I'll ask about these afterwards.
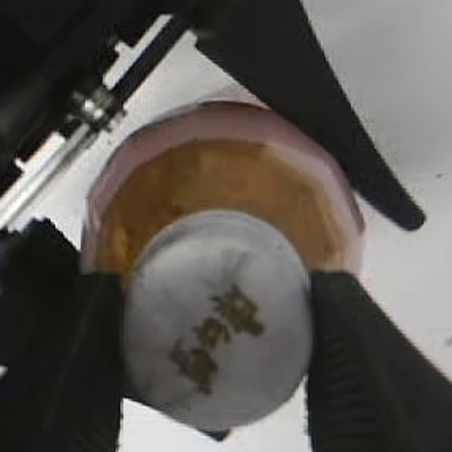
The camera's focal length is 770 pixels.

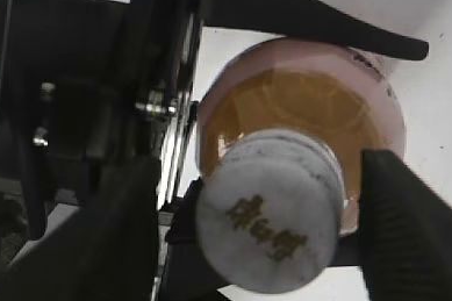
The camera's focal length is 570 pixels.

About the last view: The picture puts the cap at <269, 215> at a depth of 106 millimetres.
